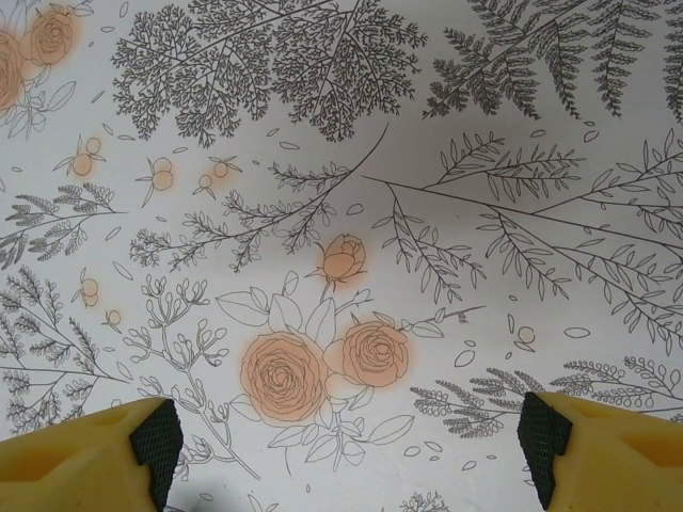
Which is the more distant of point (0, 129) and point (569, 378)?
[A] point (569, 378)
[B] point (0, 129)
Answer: B
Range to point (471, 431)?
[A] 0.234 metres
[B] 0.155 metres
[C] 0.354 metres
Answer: B
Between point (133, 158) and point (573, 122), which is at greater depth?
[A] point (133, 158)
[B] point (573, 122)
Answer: A
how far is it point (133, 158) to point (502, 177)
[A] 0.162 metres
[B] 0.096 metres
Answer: A
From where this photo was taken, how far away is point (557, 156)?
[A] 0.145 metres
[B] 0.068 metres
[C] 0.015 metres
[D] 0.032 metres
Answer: A
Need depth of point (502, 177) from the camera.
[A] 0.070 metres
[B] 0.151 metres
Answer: B
